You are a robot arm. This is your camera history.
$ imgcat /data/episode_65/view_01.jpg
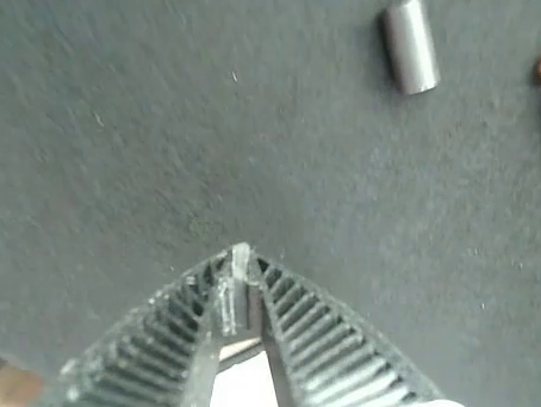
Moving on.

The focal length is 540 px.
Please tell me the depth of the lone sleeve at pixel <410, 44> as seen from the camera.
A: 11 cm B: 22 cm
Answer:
B: 22 cm
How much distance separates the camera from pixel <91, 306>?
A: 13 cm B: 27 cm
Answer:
B: 27 cm
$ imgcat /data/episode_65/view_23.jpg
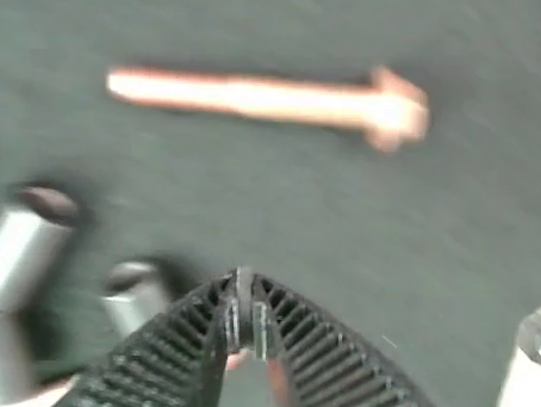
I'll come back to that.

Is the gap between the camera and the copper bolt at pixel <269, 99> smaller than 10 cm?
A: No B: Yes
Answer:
A: No
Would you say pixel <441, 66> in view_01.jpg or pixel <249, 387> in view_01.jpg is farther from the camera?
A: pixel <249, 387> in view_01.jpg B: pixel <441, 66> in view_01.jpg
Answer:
A: pixel <249, 387> in view_01.jpg
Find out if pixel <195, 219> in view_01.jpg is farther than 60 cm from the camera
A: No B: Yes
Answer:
A: No
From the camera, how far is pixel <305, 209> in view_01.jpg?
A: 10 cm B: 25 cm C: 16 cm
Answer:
B: 25 cm
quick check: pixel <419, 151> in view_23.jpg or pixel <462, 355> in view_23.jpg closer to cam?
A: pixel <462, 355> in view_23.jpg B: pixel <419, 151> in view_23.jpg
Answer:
B: pixel <419, 151> in view_23.jpg
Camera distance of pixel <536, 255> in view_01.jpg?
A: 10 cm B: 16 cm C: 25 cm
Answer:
C: 25 cm
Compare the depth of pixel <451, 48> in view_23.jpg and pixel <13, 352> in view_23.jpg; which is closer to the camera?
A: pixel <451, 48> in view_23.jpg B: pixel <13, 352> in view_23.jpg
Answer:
A: pixel <451, 48> in view_23.jpg
